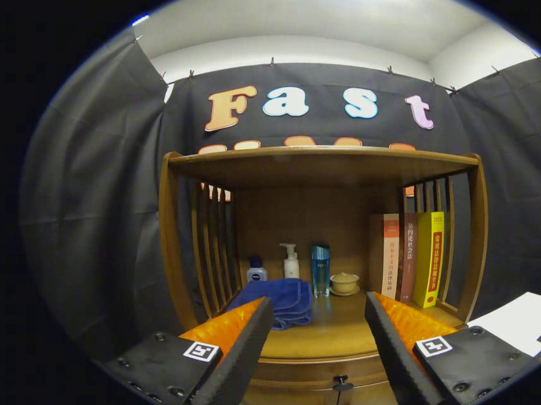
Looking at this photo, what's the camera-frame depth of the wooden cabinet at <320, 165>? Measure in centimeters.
35.5

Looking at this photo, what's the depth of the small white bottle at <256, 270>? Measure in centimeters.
58.6

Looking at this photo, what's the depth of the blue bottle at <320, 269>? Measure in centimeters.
54.9

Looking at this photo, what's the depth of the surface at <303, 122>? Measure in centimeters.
106.2

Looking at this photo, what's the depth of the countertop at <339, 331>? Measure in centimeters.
32.9

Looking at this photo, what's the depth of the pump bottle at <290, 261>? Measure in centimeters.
58.1

